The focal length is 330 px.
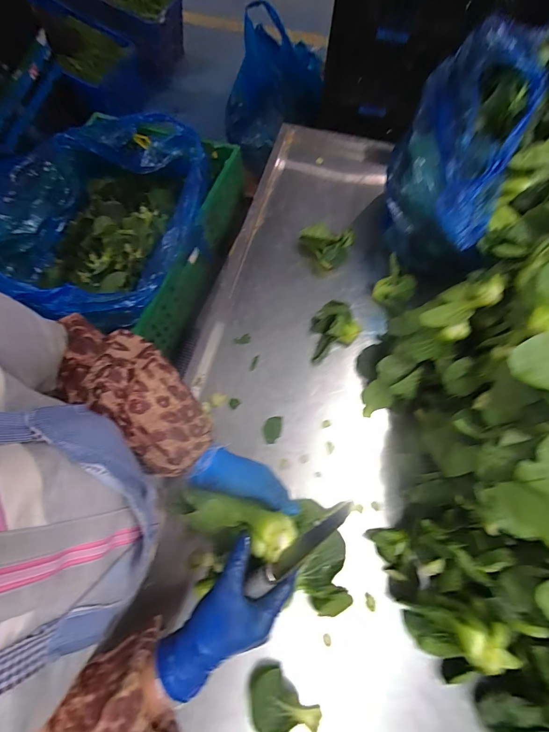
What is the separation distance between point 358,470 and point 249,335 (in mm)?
289

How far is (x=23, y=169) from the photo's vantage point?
0.710 metres

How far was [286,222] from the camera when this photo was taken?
0.681 meters

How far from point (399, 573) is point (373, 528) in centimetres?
6.2

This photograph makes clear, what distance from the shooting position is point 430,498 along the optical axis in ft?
1.536

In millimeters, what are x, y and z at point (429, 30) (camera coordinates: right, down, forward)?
(449, -976, 973)

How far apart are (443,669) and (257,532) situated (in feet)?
1.068

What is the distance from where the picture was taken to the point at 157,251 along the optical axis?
67.1 centimetres

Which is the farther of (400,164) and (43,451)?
(400,164)

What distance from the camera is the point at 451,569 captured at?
0.443 metres

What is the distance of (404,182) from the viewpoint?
21.30 inches

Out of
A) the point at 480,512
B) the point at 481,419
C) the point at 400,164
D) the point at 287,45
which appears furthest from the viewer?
the point at 287,45

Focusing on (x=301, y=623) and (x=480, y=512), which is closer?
(x=480, y=512)

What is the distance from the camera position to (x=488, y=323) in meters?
0.452

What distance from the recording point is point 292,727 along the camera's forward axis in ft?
1.308

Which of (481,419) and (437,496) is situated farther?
(437,496)

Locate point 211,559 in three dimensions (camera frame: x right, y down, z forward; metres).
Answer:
(-0.088, 0.268, 0.464)

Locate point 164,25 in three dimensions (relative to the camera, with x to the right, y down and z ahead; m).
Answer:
(-0.549, -1.702, 1.674)

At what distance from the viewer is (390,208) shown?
1.922ft

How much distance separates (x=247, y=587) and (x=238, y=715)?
233 mm

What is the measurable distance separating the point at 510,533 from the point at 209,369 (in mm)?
447

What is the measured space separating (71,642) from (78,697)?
9.5 centimetres

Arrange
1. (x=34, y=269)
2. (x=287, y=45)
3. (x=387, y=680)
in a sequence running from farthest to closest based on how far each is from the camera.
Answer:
(x=287, y=45) > (x=34, y=269) > (x=387, y=680)
